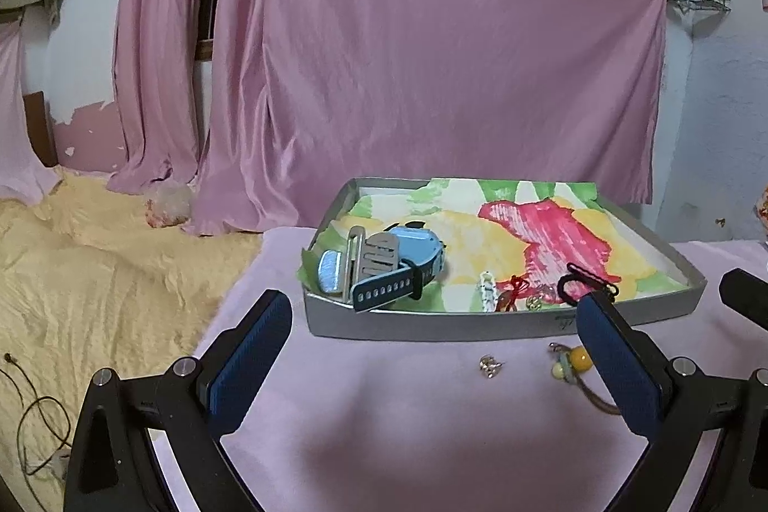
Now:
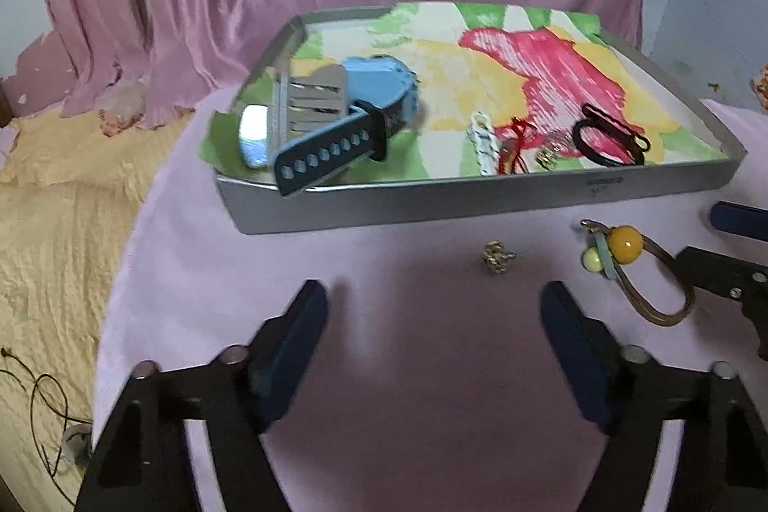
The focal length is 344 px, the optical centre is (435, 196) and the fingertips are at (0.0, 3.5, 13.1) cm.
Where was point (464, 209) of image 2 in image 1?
[469, 335]
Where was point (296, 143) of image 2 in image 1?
[366, 281]
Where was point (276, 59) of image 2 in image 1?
[338, 214]
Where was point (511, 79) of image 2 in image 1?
[516, 245]
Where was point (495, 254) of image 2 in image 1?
[488, 364]
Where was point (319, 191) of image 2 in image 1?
[376, 311]
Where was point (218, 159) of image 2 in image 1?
[308, 281]
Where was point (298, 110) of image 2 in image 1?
[366, 260]
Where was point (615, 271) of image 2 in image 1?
[574, 378]
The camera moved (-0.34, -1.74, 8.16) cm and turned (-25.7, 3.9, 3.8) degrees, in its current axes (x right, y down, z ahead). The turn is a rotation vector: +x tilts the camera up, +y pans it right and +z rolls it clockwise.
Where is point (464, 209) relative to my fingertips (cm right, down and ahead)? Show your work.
Match in image 1: (469, 335)
Lens distortion: too large to triangulate
Depth by eye ≈ 16.0 cm
Right of the camera = (x - centre x) × depth / focal length = (464 - 435) × 16.0 / 344 = 1.3 cm
Down from the camera = (y - centre y) × depth / focal length = (209 - 196) × 16.0 / 344 = 0.6 cm
From the fingertips = (right, down, depth) - fingertips = (1.3, 0.6, 16.0) - (0.0, 3.5, 13.1) = (1.3, -2.9, 2.9) cm
Between the fingers? no
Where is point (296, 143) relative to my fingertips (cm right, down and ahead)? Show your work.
Match in image 1: (366, 281)
Lens distortion: too large to triangulate
Depth by eye ≈ 11.4 cm
Right of the camera ≈ -4.9 cm
Down from the camera ≈ -1.9 cm
From the fingertips = (right, down, depth) - fingertips = (-4.9, -1.9, 11.4) - (0.0, 3.5, 13.1) = (-4.9, -5.4, -1.7) cm
Between the fingers? no
